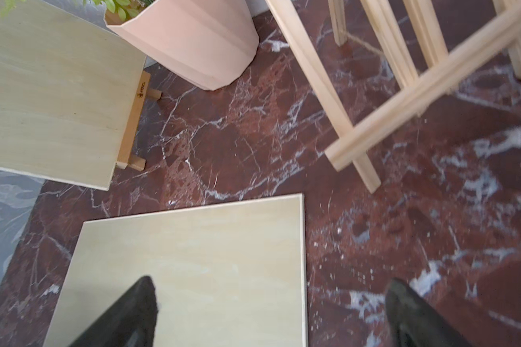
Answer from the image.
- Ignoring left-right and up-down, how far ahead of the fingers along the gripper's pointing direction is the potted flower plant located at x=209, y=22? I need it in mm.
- 341 mm
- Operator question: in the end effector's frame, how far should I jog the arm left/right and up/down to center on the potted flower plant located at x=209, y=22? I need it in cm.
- 8.6 cm left; 5.3 cm up
